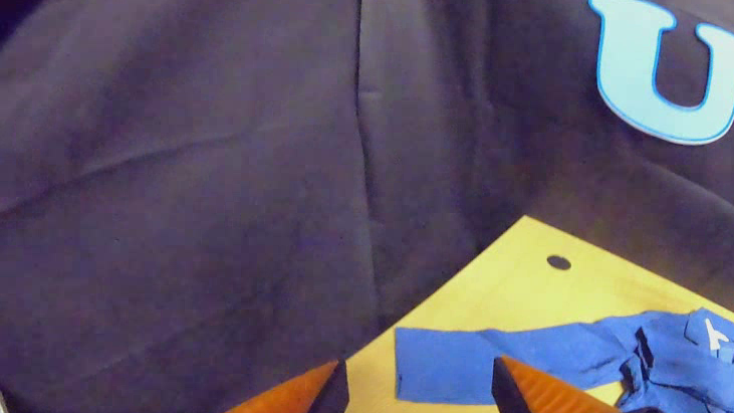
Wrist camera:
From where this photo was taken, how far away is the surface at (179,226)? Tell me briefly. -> Depth: 509 millimeters.
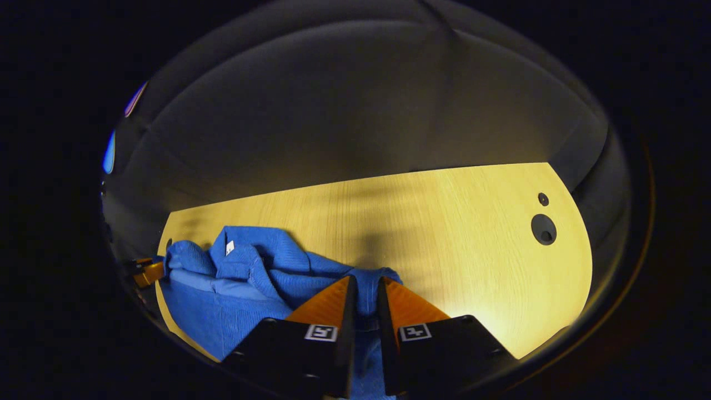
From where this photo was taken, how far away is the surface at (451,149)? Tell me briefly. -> Depth: 199 millimeters.
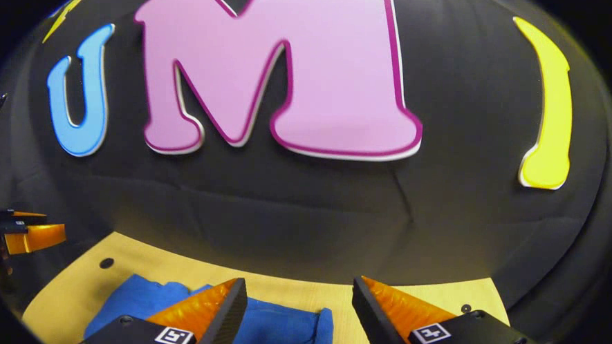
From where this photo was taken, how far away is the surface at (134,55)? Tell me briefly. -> Depth: 205 millimeters.
